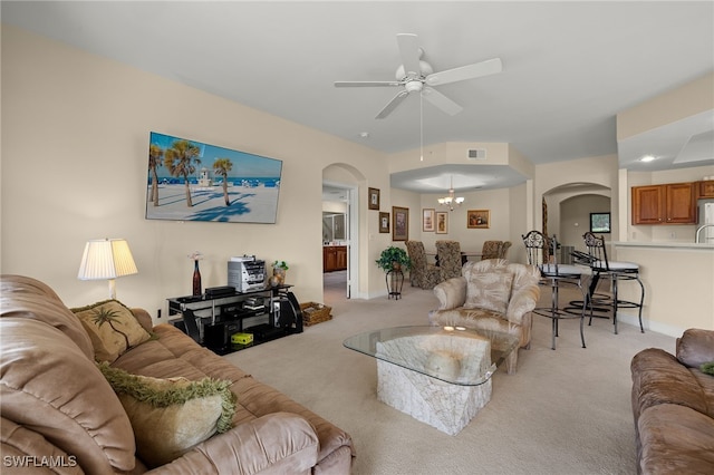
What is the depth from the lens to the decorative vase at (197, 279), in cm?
323.4
